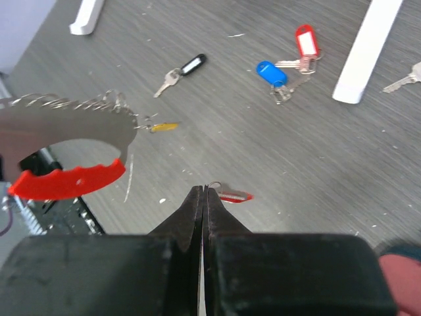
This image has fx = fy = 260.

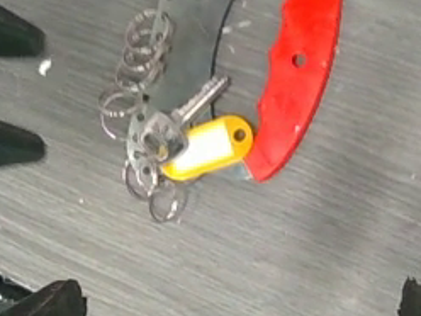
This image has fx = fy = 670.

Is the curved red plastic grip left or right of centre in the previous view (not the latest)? left
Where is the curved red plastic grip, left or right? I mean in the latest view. right
